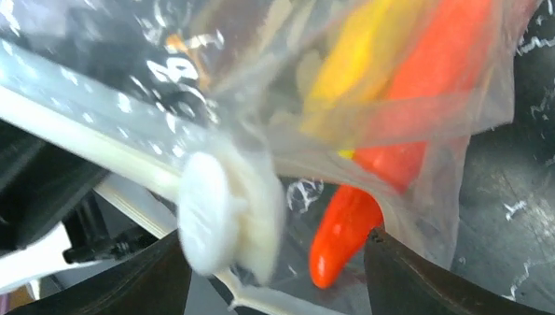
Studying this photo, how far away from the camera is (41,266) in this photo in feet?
1.088

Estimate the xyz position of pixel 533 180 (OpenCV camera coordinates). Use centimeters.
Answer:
(16.1, 1.5, 25.0)

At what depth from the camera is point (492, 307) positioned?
0.075 meters

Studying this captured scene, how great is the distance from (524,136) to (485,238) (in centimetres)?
7.3

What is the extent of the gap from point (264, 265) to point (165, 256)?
0.158 ft

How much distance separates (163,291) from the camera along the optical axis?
111mm

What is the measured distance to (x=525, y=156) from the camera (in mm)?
251

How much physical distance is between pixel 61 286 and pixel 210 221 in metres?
0.806

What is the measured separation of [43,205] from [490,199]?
0.847 ft

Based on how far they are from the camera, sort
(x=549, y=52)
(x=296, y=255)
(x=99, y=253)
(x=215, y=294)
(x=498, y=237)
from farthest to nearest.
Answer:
(x=215, y=294) > (x=296, y=255) > (x=99, y=253) > (x=498, y=237) > (x=549, y=52)

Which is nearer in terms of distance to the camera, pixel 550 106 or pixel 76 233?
pixel 550 106

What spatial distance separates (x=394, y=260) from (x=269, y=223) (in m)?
0.050

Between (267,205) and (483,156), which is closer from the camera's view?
(267,205)

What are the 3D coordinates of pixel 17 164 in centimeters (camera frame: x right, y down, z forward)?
(-6.8, 0.2, 10.6)

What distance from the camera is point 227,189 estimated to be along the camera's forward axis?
74 millimetres

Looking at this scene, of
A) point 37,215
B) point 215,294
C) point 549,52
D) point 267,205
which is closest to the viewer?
point 267,205

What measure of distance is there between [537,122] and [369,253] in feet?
0.579

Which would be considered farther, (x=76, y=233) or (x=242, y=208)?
(x=76, y=233)

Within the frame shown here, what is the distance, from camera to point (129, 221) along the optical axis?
1.091ft

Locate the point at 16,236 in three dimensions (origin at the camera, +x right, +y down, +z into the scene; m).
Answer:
(-0.083, 0.025, 0.127)

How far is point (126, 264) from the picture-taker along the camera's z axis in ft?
0.349

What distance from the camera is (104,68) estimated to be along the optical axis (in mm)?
103

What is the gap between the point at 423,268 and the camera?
100 mm
